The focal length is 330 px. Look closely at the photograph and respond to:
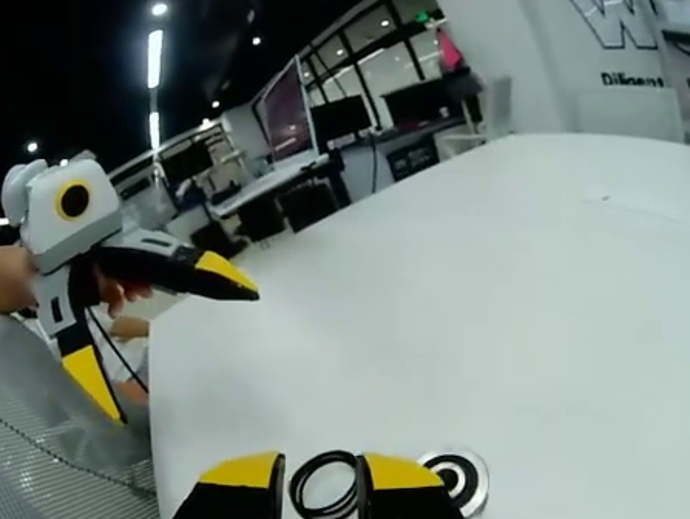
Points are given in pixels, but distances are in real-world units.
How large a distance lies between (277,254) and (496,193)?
386mm

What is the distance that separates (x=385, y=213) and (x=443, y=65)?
2188mm

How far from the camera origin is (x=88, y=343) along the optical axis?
0.137m

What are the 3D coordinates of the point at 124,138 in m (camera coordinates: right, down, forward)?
(-3.045, -1.805, 3.607)

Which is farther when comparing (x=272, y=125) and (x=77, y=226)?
(x=272, y=125)

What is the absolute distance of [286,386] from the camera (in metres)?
0.243

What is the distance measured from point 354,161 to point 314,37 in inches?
107.11

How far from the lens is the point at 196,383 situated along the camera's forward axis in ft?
0.930

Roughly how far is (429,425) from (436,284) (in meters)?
0.159

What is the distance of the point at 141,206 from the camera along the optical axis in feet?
12.561

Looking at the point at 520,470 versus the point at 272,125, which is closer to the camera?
the point at 520,470

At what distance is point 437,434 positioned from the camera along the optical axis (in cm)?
16.3

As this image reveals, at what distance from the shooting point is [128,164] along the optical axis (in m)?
3.928

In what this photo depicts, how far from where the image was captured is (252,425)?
21.2 cm

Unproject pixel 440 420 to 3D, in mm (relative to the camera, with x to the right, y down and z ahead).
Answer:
(58, 94, 170)

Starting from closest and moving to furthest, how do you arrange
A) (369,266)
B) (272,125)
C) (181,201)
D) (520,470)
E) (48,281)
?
(520,470)
(48,281)
(369,266)
(272,125)
(181,201)

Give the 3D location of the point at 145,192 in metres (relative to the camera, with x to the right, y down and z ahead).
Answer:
(-2.741, -1.002, 3.880)

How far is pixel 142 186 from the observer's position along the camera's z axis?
398.4cm

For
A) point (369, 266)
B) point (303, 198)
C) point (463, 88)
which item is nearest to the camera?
point (369, 266)

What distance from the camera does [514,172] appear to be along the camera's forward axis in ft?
1.850

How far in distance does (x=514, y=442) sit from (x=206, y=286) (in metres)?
0.217

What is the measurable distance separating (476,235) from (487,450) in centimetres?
27.8
